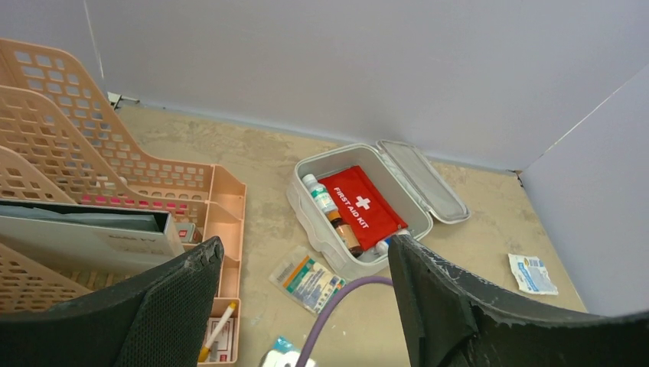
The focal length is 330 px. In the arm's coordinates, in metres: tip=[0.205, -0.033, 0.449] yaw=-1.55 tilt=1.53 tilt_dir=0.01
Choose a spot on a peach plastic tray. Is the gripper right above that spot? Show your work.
Peach plastic tray: at (75, 154)
Where the gripper would land: below the picture
Offset right in the picture ≈ -0.266 m
Offset up in the picture ≈ 0.238 m
Picture right, in the arm's axes = (cos(yaw), sin(yaw)) = (cos(-1.55), sin(-1.55)) = (0.021, -1.000)
Picture up, in the arm's axes = (-sin(yaw), cos(yaw)) = (1.000, 0.021)
Move = offset right × picture right + offset up × picture up = -0.266 × (0.021, -1.000) + 0.238 × (1.000, 0.021) = (0.232, 0.271) m
Target = tip + move = (0.205, -0.033) + (0.232, 0.271) = (0.437, 0.238) m
Length of the move = √(0.232² + 0.271²) = 0.357 m
Lined up (within 0.02 m)? 0.357 ≥ 0.02, so no
